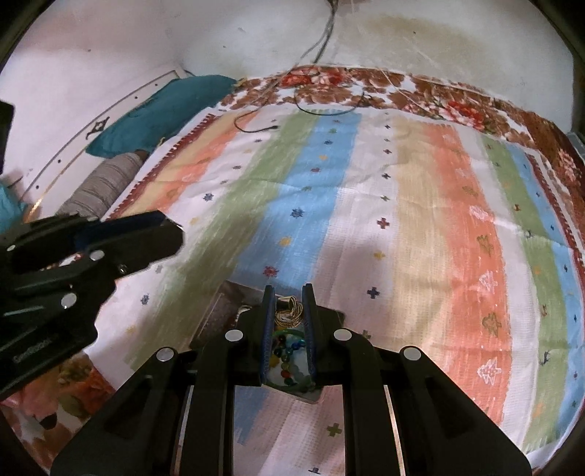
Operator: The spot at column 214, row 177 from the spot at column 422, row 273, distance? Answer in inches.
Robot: 18.0 in.
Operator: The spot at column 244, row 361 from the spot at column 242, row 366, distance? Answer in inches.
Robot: 0.1 in.
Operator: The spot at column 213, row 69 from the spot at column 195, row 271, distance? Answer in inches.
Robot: 44.6 in.
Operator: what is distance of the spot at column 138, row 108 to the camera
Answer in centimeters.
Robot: 68.8 cm.
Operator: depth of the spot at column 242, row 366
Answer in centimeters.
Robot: 6.6 cm.
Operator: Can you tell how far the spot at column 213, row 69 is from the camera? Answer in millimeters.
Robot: 889 mm.
